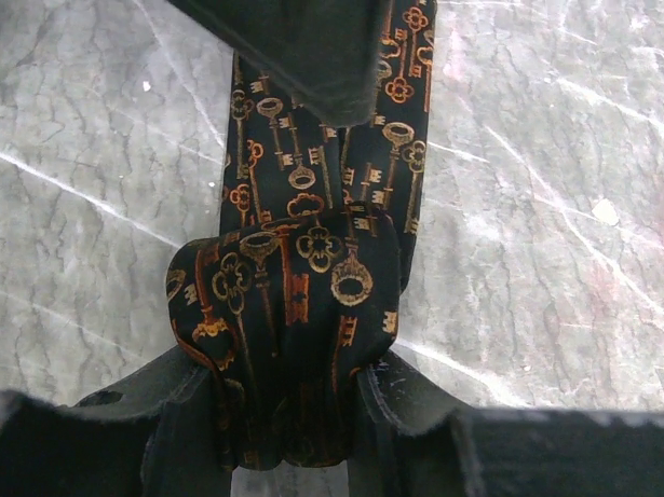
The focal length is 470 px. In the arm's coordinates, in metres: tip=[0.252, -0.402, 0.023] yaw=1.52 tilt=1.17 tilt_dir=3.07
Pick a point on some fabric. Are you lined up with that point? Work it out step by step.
Fabric: pixel (287, 286)
Going straight down, the gripper lands at: (297, 316)
Error right in the image ≈ -0.002 m
Error up in the image ≈ 0.000 m
Image right, in the arm's axes = (cos(yaw), sin(yaw)) = (cos(1.52), sin(1.52)) = (0.051, 0.999)
Image up, in the arm's axes = (-sin(yaw), cos(yaw)) = (-0.999, 0.051)
Move = error right · image right + error up · image up = -0.002 · (0.051, 0.999) + 0.000 · (-0.999, 0.051) = (0.000, -0.002) m
Target = tip + move = (0.252, -0.402) + (0.000, -0.002) = (0.252, -0.404) m
Length of the move = √(0.000² + (-0.002)²) = 0.002 m
Lined up (within 0.02 m)? 0.002 < 0.02, so yes
